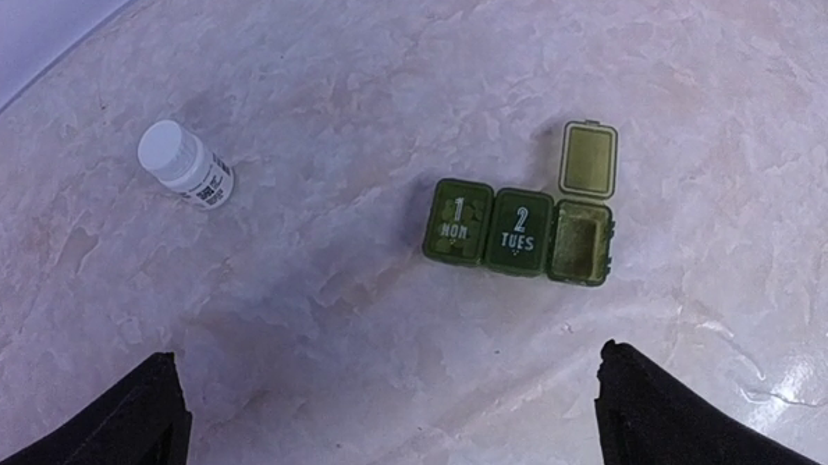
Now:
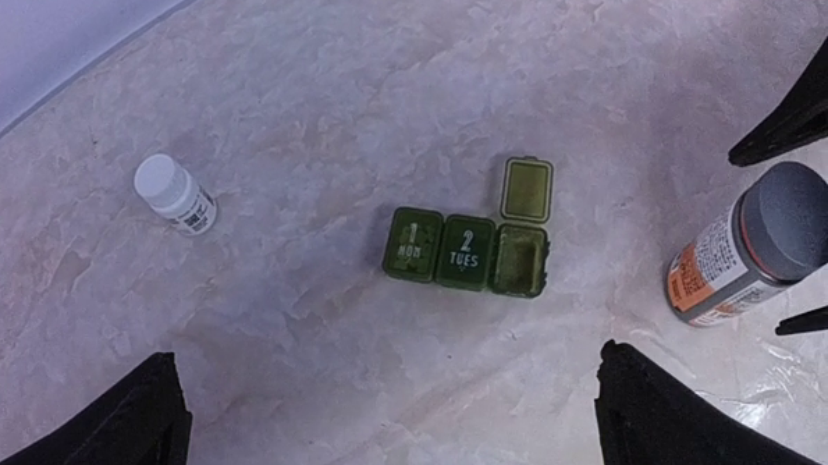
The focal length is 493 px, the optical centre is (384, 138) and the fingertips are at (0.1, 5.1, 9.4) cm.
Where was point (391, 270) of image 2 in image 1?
[433, 253]
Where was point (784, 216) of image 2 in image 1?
out of view
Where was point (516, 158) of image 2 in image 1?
[576, 122]
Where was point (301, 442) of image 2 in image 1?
[327, 445]
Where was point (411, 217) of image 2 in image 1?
[456, 191]
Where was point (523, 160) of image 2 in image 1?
[584, 125]
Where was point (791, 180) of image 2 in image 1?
out of view
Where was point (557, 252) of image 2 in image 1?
[620, 232]
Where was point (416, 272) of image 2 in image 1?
[462, 255]
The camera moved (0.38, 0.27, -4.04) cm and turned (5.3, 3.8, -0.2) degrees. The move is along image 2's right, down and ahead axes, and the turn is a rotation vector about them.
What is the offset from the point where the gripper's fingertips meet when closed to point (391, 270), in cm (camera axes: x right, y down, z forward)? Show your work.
Match in image 1: (433, 253)
Lens distortion: small
Without the rotation = (433, 253) rotated by (-5.3, -3.8, 0.2) degrees = (400, 302)
Shift in y = 302 - 270 = 32 px
Pixels from centre = 302 - 138 = 164 px
Depth = (focal length * move down - pixels from centre * move ahead) / shift = (493 * 0.27 - 164 * (-4.04)) / 32 = (133.11 - (-662.56)) / 32 = 795.67 / 32 = 24.9 cm
Right of the camera = (x - centre x) * depth / focal length = (391 - 384) * 24.9 / 493 = 0.4 cm
Down from the camera = (y - centre y) * depth / focal length = (270 - 138) * 24.9 / 493 = 6.7 cm
Offset = (right, down, depth) - fingertips = (0.4, 6.7, 24.9) - (0.1, 5.1, 9.4) = (0.3, 1.6, 15.5) cm
Between the fingers? no
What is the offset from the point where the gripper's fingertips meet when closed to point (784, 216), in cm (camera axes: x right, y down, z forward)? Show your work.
Match in image 1: out of view, so can't triangulate
Depth ≈ 15.7 cm
Right of the camera ≈ 16.8 cm
Down from the camera ≈ 3.2 cm
Offset = (right, down, depth) - fingertips = (16.8, 3.2, 15.7) - (0.1, 5.1, 9.4) = (16.7, -1.9, 6.3) cm
Between the fingers? no
